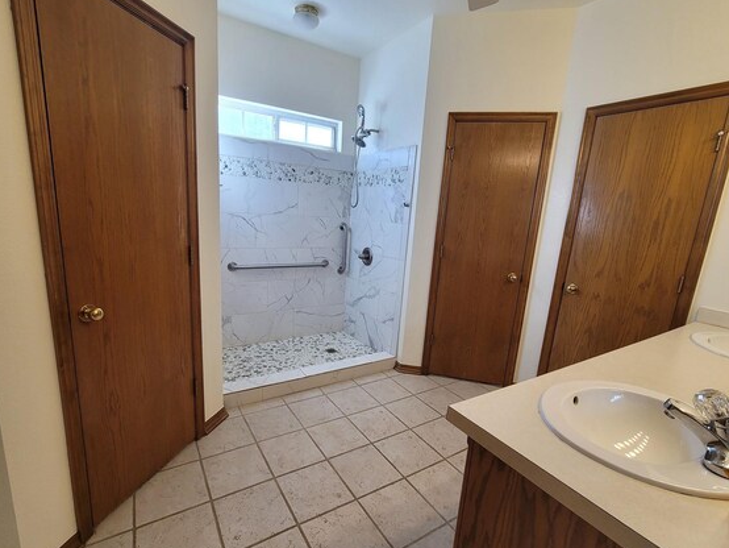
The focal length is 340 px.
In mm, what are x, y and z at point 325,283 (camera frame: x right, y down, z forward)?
(-410, 107, 3535)

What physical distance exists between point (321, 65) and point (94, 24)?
2.24 m

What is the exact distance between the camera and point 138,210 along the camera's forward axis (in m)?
1.38

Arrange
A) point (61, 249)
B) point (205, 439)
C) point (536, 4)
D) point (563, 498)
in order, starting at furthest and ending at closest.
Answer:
1. point (536, 4)
2. point (205, 439)
3. point (61, 249)
4. point (563, 498)

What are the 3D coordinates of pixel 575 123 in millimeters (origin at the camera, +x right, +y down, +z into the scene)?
(1350, -964, 2280)

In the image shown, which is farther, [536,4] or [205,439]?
[536,4]

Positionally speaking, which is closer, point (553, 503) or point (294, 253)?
point (553, 503)

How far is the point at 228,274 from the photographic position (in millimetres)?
2972

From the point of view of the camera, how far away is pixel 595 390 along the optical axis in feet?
3.20

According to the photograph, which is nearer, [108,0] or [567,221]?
[108,0]

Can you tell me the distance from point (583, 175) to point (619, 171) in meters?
0.19

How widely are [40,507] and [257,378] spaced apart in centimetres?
135

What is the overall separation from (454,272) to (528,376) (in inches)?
37.9

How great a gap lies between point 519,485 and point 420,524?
941 millimetres

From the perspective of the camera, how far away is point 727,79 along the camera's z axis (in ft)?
5.59

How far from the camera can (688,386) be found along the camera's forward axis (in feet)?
3.49

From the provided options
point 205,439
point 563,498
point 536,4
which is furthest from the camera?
point 536,4

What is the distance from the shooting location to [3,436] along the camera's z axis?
0.97 metres

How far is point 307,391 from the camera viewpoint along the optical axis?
8.09ft

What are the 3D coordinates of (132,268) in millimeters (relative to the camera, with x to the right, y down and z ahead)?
(-958, -23, 1372)

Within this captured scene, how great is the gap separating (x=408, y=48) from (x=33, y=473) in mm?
3194

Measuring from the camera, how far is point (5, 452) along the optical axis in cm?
98

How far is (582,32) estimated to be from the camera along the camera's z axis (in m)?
2.23
